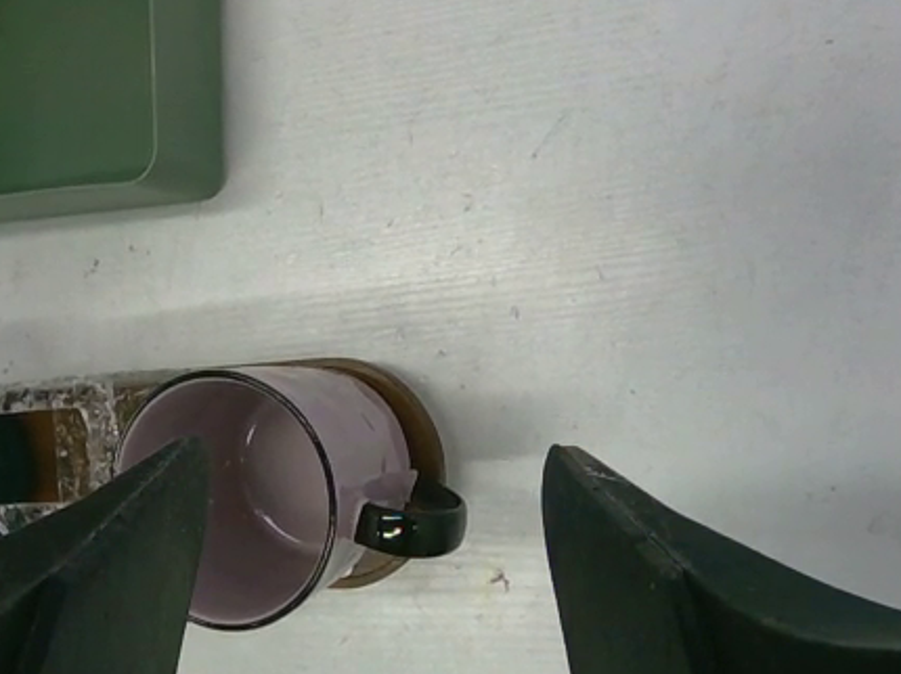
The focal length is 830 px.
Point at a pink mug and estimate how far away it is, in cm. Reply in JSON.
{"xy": [296, 495], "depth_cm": 36.4}
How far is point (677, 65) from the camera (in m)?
0.334
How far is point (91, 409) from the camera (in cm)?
30.3
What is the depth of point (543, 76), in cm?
35.3
